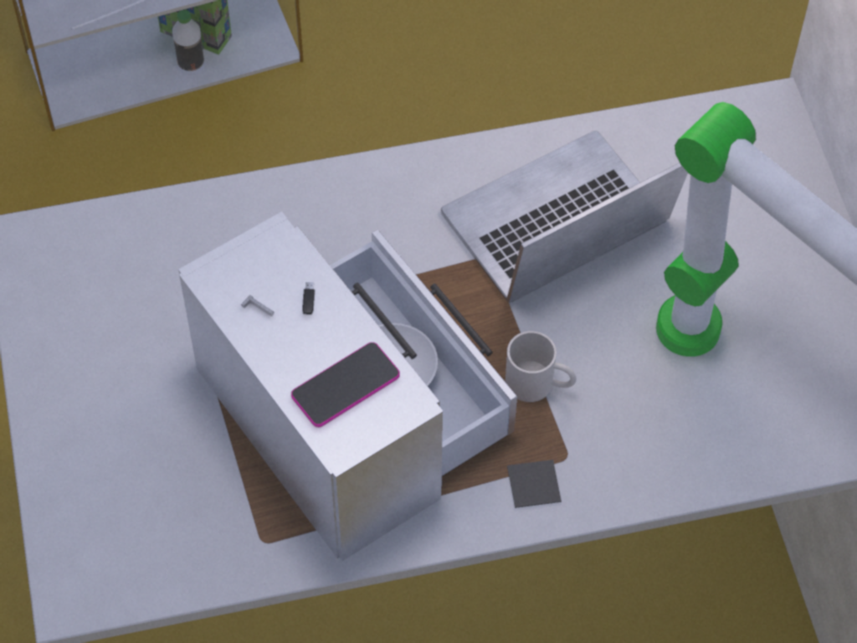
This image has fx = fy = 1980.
What does the tile measure across?
Best guess: 0.07m.
How wide is the mug, so I know how far to open the claw?
0.09m, roughly.
What's the camera depth reading for the phone?
The camera is 2.74m from the phone.
